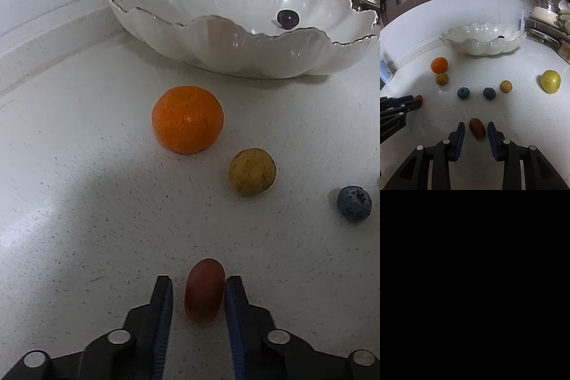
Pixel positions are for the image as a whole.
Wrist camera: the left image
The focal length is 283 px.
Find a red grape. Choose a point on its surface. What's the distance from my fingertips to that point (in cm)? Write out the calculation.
Where the fingertips would meet: at (197, 286), depth ≈ 13.1 cm
Red grape: at (204, 289), depth ≈ 11.9 cm
Ahead = object depth - fingertip depth = 11.9 - 13.1 = -1.2 cm
Right of the fingertips ≈ 0.3 cm
Down from the fingertips ≈ -0.1 cm
Straight-line distance = √(ahead² + right² + down²) = √((-1.2)² + 0.3² + (-0.1)²) = 1.2 cm
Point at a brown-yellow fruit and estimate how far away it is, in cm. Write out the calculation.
Location: (252, 170)
Opposite edges: (229, 183), (274, 160)
Size in pixels = √((274 - 229)² + (183 - 160)²) = 51 px
Real size ≈ 2.8 cm
Depth = focal length · real size / size in pixels = 283 · 2.8 / 51 = 15.5 cm
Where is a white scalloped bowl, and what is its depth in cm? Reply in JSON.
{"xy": [248, 51], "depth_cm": 17.2}
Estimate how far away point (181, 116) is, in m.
0.155
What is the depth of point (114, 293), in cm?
13.2
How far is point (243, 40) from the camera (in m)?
0.160
